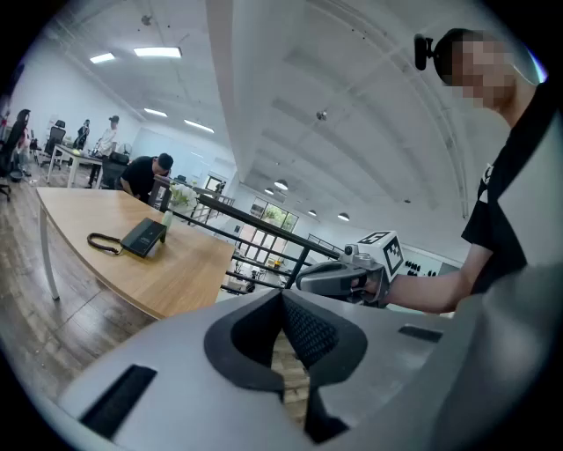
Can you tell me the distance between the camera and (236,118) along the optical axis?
70.70 inches

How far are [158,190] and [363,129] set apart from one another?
367.2 centimetres

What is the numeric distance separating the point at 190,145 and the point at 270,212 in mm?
4476

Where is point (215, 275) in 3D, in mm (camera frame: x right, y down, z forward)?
(-293, 220, 538)

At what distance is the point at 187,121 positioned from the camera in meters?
3.281

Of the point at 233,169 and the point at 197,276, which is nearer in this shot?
the point at 197,276

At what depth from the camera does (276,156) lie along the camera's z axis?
14.853 feet

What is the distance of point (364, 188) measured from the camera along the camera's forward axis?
165.25 inches

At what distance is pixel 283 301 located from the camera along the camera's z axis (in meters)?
0.101

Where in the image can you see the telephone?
(143, 237)

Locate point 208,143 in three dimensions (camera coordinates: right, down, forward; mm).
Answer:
(-2839, -3233, 4326)

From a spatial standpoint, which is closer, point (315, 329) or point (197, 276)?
point (315, 329)

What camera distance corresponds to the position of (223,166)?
4.920 metres

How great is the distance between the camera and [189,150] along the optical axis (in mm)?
4090

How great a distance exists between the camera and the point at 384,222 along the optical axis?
4.321 metres

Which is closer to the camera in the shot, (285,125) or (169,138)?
(285,125)

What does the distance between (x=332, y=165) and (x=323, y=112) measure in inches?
97.05

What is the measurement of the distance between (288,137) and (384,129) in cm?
257.4
